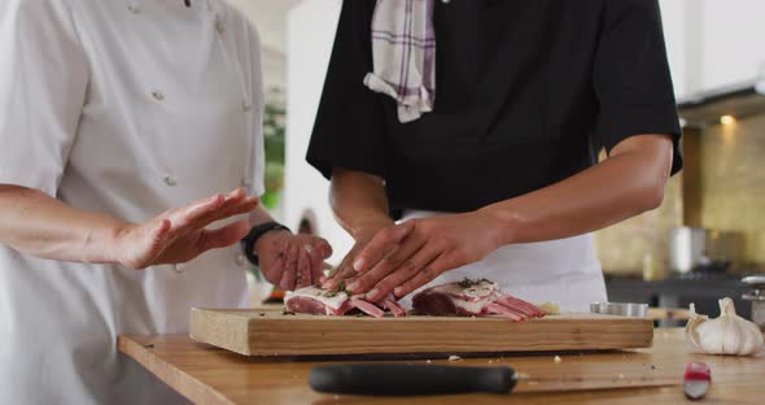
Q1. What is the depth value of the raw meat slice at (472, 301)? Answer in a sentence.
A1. Relative to the camera, the raw meat slice at (472, 301) sits at a depth of 1.22 meters.

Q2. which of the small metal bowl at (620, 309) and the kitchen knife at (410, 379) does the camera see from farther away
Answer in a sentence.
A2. For the small metal bowl at (620, 309) versus the kitchen knife at (410, 379), the deeper object is the small metal bowl.

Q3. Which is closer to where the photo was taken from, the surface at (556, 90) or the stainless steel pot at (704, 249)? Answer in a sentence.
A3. In the comparison between the surface at (556, 90) and the stainless steel pot at (704, 249), the closer to the camera is the surface at (556, 90).

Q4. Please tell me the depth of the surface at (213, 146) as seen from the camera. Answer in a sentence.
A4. The z-distance from the camera to the surface at (213, 146) is 1.39 meters.

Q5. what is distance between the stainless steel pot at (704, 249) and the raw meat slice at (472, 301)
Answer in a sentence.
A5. The distance from the stainless steel pot at (704, 249) to the raw meat slice at (472, 301) is 2.15 meters.

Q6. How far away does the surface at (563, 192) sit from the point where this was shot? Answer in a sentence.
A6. The distance from the camera to the surface at (563, 192) is 1.31 meters.

